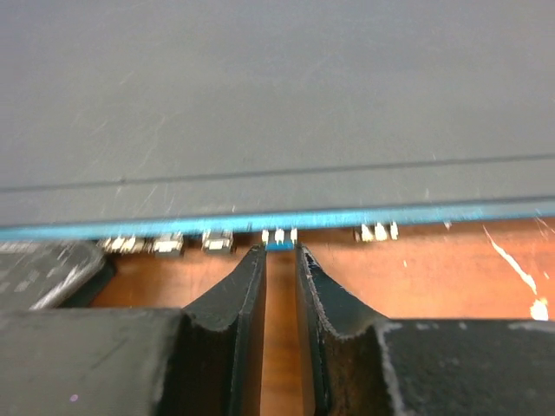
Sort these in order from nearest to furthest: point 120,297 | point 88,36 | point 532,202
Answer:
point 532,202, point 88,36, point 120,297

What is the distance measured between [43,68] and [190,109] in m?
0.070

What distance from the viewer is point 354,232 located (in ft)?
0.541

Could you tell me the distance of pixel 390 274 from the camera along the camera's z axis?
0.540ft

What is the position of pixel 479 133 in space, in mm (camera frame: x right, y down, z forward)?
(72, -29, 125)

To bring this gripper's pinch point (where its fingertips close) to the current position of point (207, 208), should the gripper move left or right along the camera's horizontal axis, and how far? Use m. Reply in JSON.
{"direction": "left", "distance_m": 0.028}

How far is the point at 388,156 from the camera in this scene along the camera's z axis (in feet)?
0.413

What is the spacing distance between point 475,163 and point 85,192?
0.494 ft

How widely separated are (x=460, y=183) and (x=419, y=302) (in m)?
0.066

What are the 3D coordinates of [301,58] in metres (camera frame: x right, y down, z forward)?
(0.007, -0.062, 0.136)

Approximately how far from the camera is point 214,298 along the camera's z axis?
0.088 m

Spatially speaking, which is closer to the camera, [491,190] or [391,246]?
[491,190]

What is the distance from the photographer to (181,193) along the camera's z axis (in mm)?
132

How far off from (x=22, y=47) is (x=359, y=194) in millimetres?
159

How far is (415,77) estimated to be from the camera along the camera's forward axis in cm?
13.0

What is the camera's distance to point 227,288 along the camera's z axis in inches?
3.78

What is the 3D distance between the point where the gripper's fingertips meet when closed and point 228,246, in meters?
0.024

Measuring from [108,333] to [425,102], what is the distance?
0.426 ft

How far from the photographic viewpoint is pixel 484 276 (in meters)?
0.162

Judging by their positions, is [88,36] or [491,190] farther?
[88,36]

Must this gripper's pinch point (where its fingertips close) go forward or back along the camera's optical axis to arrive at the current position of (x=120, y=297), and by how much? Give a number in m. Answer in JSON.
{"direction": "forward", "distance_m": 0.022}

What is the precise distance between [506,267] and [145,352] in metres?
0.177

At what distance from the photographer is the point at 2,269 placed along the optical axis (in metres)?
0.120

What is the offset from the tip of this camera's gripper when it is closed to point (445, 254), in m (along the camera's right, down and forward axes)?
(0.079, 0.002, 0.015)

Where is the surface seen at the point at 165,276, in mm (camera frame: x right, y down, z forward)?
(-60, 32, 171)

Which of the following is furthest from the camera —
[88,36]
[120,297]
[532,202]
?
[120,297]

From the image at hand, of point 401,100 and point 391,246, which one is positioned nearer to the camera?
point 401,100
